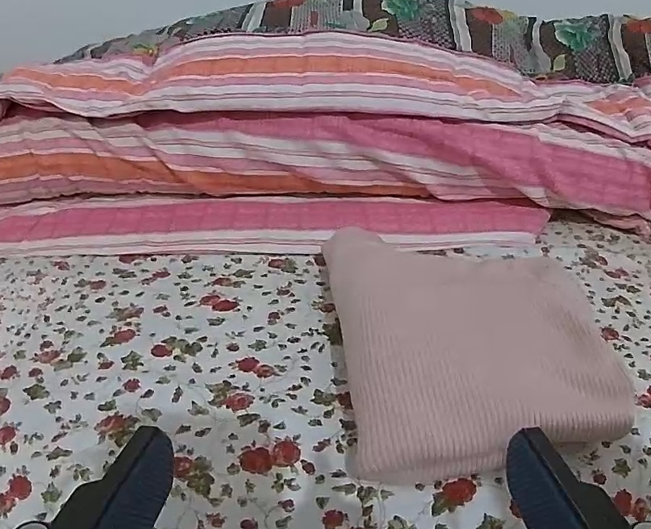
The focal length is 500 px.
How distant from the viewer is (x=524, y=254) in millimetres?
559

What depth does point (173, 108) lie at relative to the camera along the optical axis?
561mm

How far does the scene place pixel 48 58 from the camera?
0.805 m

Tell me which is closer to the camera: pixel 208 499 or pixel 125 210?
pixel 208 499

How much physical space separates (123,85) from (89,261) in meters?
0.241

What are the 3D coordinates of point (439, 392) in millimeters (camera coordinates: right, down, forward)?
(74, 83, 309)

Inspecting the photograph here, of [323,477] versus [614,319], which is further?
[614,319]

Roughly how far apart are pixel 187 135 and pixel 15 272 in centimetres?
26.9

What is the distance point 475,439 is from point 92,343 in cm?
33.2

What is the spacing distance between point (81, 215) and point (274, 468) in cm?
46.8

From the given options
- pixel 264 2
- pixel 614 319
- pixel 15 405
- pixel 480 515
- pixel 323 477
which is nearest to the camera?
pixel 480 515

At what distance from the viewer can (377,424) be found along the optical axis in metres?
0.295

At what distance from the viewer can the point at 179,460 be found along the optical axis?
305 mm

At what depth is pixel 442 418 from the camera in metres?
0.292

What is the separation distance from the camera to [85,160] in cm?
58.9

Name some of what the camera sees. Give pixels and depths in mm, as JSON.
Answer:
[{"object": "pale pink knitted garment", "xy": [469, 347], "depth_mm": 344}, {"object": "rolled pink striped quilt", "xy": [308, 145], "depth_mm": 589}, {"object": "flowered bed sheet", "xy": [106, 371], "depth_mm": 377}]

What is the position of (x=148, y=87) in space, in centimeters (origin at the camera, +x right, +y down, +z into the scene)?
(-22.4, -22.6, 57.3)

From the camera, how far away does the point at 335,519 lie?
273mm
